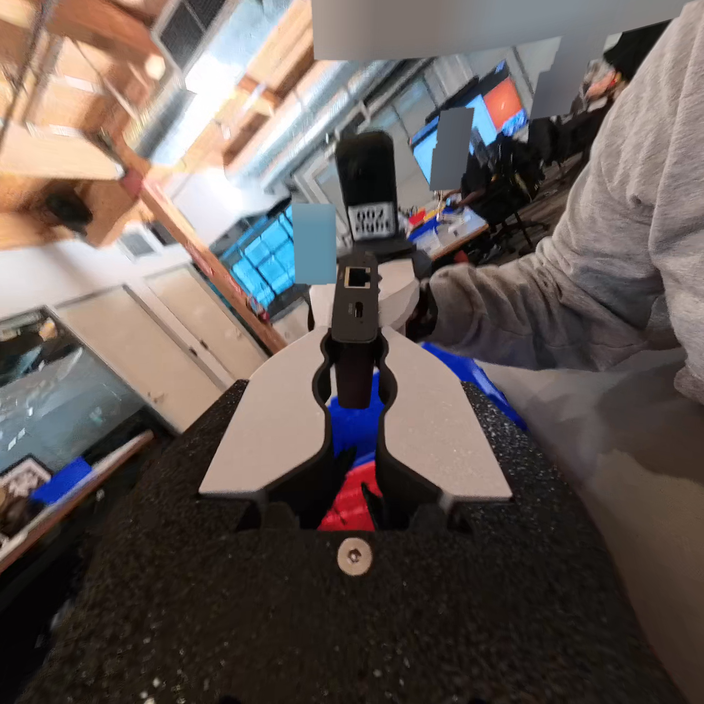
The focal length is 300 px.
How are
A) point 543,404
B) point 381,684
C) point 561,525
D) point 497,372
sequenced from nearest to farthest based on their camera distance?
point 381,684 → point 561,525 → point 543,404 → point 497,372

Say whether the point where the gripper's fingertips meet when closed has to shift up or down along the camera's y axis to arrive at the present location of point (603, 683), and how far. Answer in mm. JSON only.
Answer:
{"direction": "down", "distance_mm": 52}

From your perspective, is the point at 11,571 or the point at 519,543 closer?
the point at 519,543

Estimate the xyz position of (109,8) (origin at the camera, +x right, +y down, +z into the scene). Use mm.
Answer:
(-1758, -2485, 2137)

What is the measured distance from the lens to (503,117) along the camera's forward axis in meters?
4.63

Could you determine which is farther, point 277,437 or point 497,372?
point 497,372

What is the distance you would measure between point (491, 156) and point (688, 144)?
344.4 cm

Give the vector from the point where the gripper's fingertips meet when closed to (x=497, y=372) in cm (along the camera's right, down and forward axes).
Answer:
(24.5, 4.4, 35.4)

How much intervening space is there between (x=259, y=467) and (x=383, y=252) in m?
0.20

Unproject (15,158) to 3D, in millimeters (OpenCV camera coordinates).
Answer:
(-2731, -1570, 2398)

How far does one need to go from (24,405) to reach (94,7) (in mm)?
3277

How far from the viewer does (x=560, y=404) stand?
0.37 m

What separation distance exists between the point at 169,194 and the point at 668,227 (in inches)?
227.12

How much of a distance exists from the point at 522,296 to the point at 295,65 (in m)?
5.49

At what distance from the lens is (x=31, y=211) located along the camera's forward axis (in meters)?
3.42

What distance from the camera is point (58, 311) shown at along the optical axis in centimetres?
330.1

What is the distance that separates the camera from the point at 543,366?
361 millimetres

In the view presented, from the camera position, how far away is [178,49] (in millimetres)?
2016

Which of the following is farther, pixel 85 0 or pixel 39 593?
pixel 85 0

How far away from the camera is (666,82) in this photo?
0.20 m

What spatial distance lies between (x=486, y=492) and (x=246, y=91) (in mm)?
5067

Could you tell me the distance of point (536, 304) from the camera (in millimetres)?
322

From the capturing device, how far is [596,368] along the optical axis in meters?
0.36

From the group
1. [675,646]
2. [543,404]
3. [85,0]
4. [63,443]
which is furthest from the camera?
[63,443]

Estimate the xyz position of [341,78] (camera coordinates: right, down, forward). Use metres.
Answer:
(-0.138, -3.736, 4.031)

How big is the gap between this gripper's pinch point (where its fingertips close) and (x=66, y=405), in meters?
4.22

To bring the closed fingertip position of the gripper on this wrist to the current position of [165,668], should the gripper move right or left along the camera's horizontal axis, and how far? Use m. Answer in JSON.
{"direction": "left", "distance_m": 0.025}
